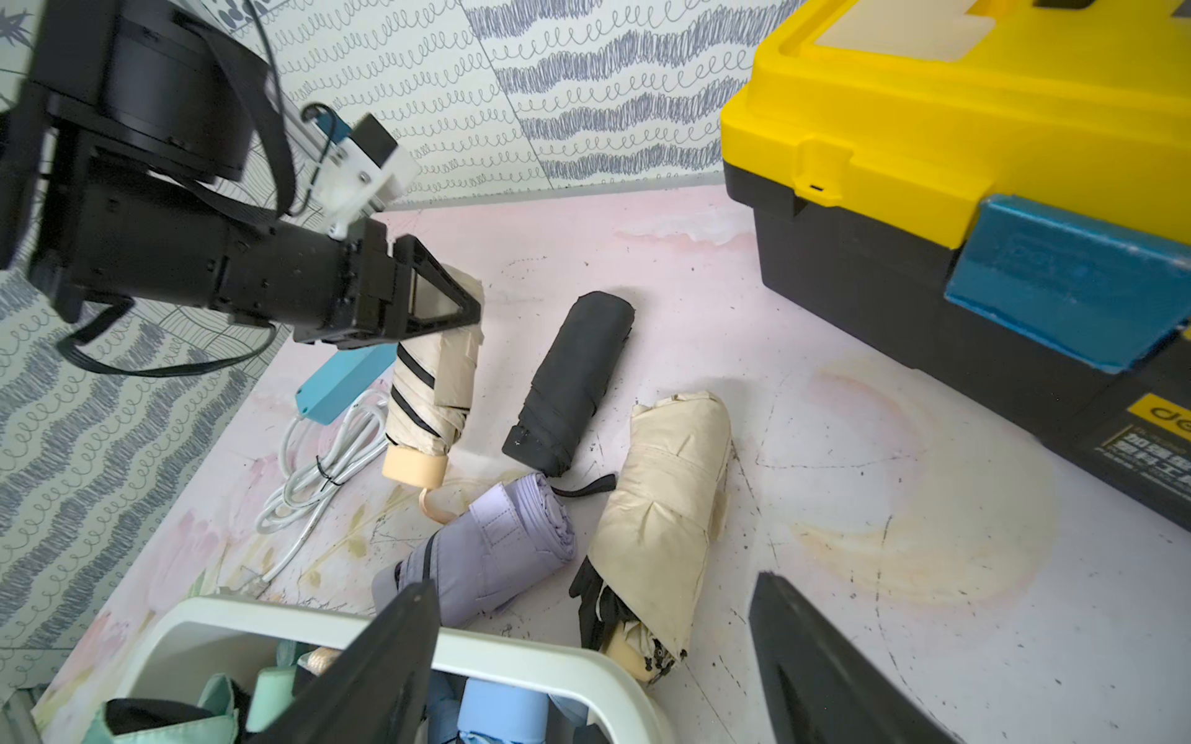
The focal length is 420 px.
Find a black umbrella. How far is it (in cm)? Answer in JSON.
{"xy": [573, 379], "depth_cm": 34.0}
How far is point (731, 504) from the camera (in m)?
0.292
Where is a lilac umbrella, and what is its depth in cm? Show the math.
Pixel: (495, 547)
Edge pixels: (449, 523), (502, 606)
Span in pixels = sqrt((502 - 449)^2 + (606 - 523)^2) = 98 px
Physical span: about 6.8 cm
Distance = focal length * physical span / span in pixels = 420 * 6.8 / 98 = 29.1 cm
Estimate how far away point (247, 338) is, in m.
0.637
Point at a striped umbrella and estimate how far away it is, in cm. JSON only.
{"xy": [428, 392], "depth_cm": 31.1}
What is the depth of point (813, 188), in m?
0.224
